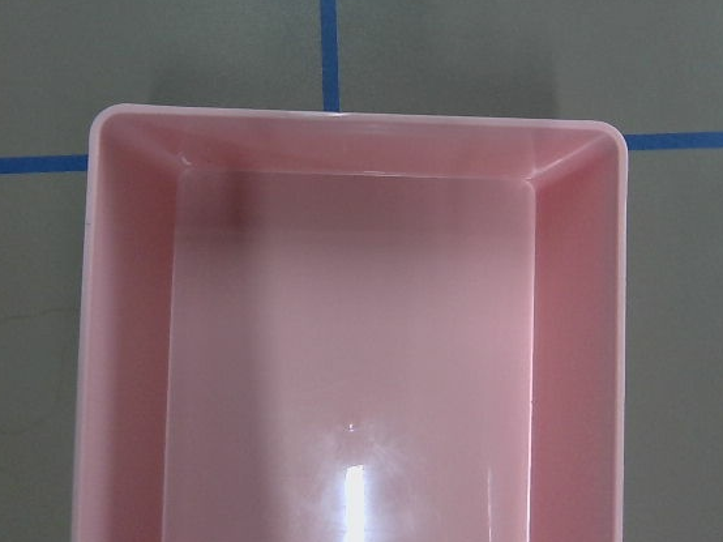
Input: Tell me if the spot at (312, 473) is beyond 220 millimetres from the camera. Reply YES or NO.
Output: YES
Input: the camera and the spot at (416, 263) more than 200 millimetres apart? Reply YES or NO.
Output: YES
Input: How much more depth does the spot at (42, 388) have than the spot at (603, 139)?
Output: Around 90 millimetres, I think.
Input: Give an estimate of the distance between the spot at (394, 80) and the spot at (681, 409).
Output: My estimate is 274 millimetres.
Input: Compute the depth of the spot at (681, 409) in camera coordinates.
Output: Its depth is about 380 millimetres.
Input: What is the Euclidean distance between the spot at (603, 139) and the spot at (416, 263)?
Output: It comes to 135 millimetres.
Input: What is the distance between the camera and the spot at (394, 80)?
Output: The camera is 376 millimetres from the spot at (394, 80).
